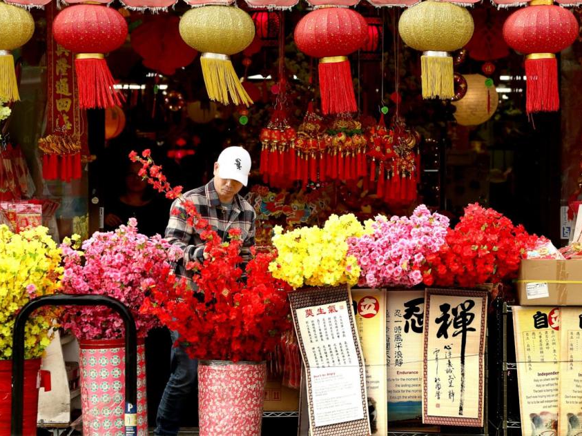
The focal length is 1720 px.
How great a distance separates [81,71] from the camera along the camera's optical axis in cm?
1049

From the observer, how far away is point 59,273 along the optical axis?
9.15m

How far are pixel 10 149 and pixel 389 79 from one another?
4.47 m

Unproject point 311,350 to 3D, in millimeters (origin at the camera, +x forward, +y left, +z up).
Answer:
(8937, -104, -691)

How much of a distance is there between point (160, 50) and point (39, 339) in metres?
6.34

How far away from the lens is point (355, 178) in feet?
48.4

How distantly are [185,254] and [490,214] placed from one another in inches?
70.4

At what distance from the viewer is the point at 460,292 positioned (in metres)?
9.06

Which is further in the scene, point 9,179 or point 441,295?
point 9,179

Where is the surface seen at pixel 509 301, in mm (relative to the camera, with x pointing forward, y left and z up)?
(9894, -1256, -479)

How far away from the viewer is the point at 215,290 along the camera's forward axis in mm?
8806

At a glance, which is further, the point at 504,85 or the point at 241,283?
the point at 504,85

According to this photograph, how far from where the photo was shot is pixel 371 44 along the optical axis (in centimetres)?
1513

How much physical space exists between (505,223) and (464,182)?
10.6 m

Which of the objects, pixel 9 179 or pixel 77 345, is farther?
pixel 9 179

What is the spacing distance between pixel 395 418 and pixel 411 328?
1.60 ft

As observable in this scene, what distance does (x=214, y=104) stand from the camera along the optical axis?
1832 centimetres

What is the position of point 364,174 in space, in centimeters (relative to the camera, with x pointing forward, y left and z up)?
(1455, -63, 37)

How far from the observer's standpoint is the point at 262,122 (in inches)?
675

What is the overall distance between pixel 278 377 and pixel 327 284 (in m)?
2.51

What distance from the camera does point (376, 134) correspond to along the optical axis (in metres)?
14.5

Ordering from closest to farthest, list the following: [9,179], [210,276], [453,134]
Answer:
1. [210,276]
2. [9,179]
3. [453,134]

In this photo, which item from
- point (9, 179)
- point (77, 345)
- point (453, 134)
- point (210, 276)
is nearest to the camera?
point (210, 276)
